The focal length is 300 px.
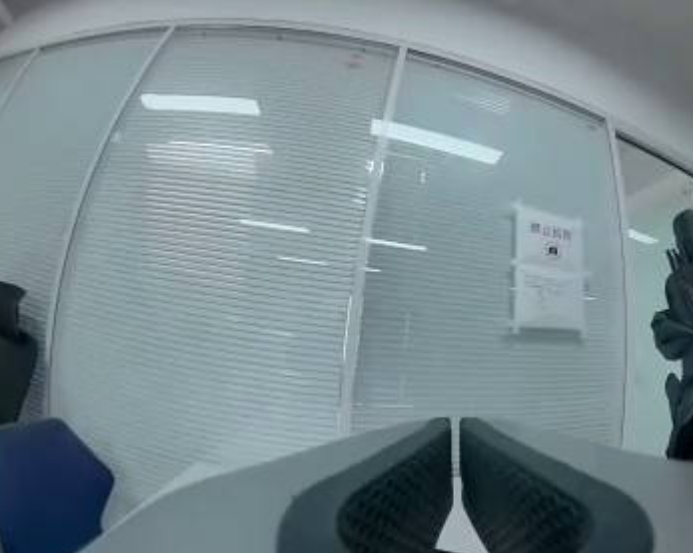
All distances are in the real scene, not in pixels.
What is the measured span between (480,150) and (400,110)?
1.055ft

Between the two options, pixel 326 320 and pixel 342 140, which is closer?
pixel 326 320

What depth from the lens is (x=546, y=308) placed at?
2.756 feet

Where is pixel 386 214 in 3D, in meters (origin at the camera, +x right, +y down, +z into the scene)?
(0.117, -0.191, 0.918)

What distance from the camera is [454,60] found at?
1000 mm

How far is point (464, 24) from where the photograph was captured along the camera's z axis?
1.05 meters

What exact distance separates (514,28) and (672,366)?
181.8 cm

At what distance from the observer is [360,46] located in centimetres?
104.5

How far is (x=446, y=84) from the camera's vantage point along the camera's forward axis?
3.281 feet

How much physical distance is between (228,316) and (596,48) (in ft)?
7.08

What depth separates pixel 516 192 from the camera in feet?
2.99

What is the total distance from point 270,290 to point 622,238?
4.303 ft

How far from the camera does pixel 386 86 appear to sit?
1.00 metres

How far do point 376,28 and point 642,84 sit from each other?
155.5cm

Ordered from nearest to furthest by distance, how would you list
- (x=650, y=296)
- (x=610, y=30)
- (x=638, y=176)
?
(x=650, y=296), (x=638, y=176), (x=610, y=30)

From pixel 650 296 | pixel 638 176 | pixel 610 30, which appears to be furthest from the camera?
pixel 610 30

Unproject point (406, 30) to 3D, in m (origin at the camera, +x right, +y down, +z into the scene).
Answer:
(0.177, -1.037, 1.048)

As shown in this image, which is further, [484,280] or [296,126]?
[296,126]

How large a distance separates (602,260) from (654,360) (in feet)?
1.73

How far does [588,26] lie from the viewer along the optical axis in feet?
3.44

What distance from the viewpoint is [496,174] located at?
3.037 ft

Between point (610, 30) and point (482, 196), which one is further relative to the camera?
point (610, 30)

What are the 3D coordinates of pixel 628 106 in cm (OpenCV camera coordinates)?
(137.7, -92.0, 96.0)
